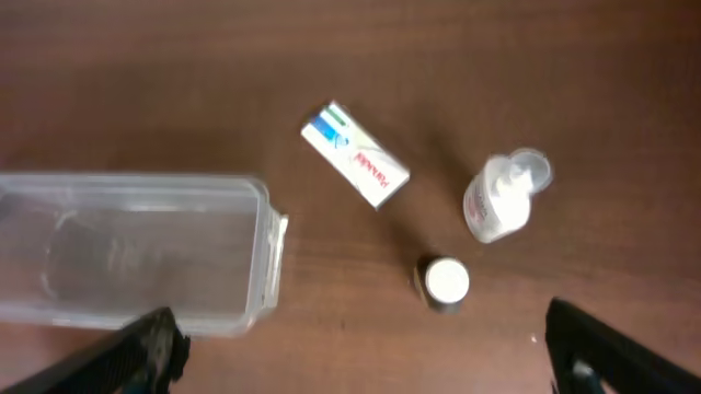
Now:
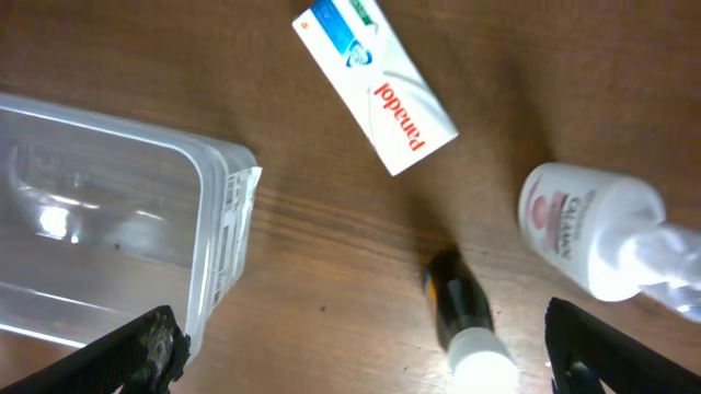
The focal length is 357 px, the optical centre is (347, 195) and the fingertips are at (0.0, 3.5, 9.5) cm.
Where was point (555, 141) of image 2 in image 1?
[472, 170]
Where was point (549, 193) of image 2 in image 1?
[471, 191]
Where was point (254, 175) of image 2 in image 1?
[283, 222]
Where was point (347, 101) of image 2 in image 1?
[338, 167]
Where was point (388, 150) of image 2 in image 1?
[367, 191]
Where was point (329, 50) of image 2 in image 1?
[323, 142]
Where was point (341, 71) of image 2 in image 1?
[332, 151]
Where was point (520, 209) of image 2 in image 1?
[465, 216]
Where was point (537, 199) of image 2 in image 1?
[468, 200]
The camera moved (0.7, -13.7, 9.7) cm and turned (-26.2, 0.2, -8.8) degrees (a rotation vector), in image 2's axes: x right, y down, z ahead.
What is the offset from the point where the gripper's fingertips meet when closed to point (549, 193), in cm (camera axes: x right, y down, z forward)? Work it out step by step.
Same point in image 1: (471, 191)
Lens distortion: small
With the camera's turn undone = (471, 191) rotated by (26.2, -0.2, 8.8) degrees = (495, 38)
Shift in y = 38 - 193 = -155 px
Pixels from centre = 38 - 195 = -157 px
Depth = (focal length * move down - pixels from centre * move ahead) / shift = (357 * (-13.7) - (-157) * 9.7) / (-155) = (-4890.9 - (-1522.9)) / (-155) = -3368 / (-155) = 21.7 cm
Right of the camera = (x - centre x) * depth / focal length = (549 - 347) * 21.7 / 357 = 12.3 cm
Down from the camera = (y - centre y) * depth / focal length = (193 - 195) * 21.7 / 357 = -0.1 cm
Offset = (right, down, depth) - fingertips = (12.3, -0.1, 21.7) - (0.0, 3.5, 9.5) = (12.3, -3.6, 12.2) cm
Is that point where the fingertips would close? no
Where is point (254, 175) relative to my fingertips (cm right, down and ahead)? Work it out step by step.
Same point in image 1: (283, 222)
Lens distortion: small
With the camera's turn undone = (283, 222) rotated by (26.2, -0.2, 8.8) degrees = (286, 41)
Shift in y = 41 - 175 = -134 px
Pixels from centre = 41 - 195 = -154 px
Depth = (focal length * move down - pixels from centre * move ahead) / shift = (357 * (-13.7) - (-154) * 9.7) / (-134) = (-4890.9 - (-1493.8)) / (-134) = -3397.1 / (-134) = 25.4 cm
Right of the camera = (x - centre x) * depth / focal length = (254 - 347) * 25.4 / 357 = -6.6 cm
Down from the camera = (y - centre y) * depth / focal length = (175 - 195) * 25.4 / 357 = -1.4 cm
Offset = (right, down, depth) - fingertips = (-6.6, -1.4, 25.4) - (0.0, 3.5, 9.5) = (-6.6, -4.9, 15.9) cm
Is that point where the fingertips would close? no
